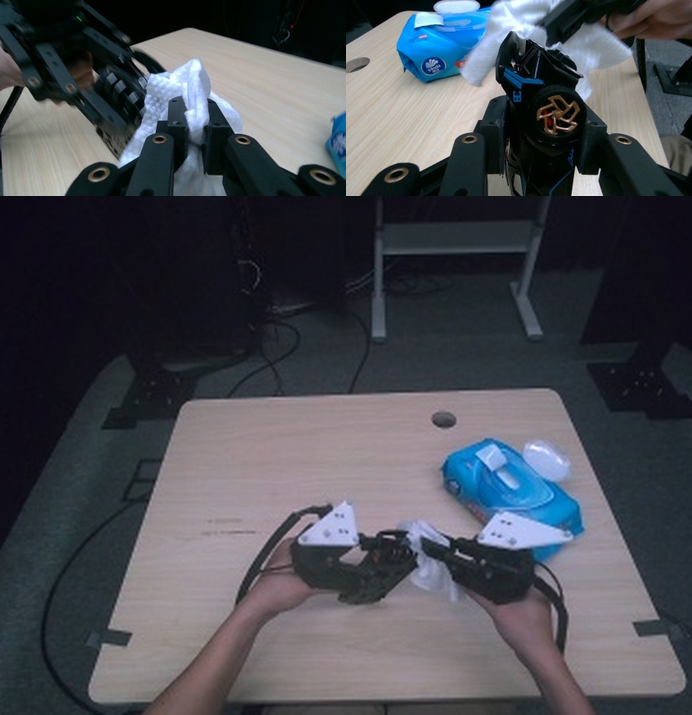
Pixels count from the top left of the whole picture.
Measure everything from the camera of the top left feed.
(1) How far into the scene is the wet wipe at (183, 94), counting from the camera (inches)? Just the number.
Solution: 3.8
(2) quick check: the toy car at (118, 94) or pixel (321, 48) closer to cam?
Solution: toy car at (118, 94)
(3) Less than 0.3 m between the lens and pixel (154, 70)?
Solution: yes
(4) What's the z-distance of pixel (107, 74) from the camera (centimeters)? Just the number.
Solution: 12.4
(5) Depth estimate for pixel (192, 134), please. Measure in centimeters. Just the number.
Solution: 8.0
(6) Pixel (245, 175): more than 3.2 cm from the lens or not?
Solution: yes
